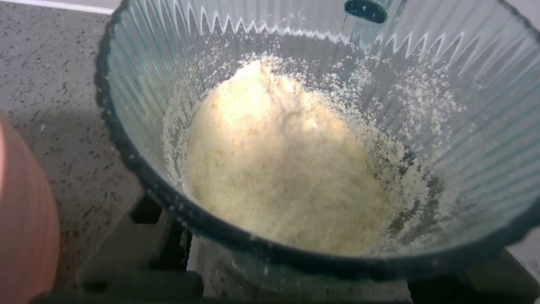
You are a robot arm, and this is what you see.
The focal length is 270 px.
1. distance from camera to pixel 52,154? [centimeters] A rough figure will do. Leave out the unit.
15
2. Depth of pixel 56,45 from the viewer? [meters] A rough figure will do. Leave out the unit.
0.20
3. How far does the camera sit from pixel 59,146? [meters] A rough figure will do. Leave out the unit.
0.15
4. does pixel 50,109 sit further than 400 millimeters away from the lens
no
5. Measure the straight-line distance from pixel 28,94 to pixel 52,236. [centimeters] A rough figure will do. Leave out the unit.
13
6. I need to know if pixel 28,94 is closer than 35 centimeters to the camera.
yes
